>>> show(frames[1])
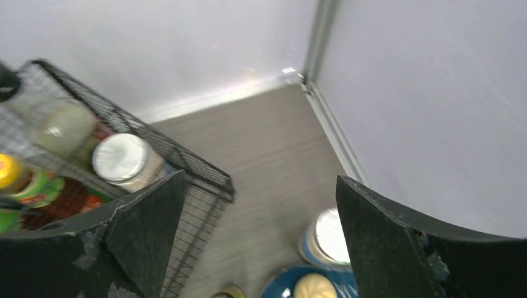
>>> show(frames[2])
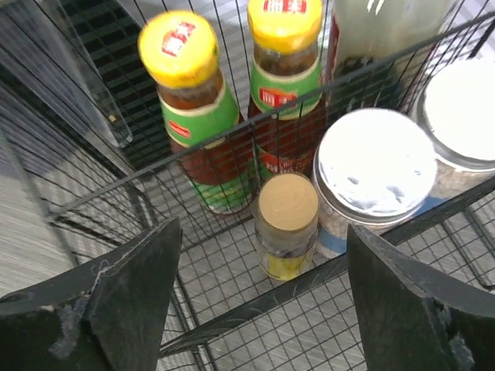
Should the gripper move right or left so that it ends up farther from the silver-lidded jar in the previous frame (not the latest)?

Right

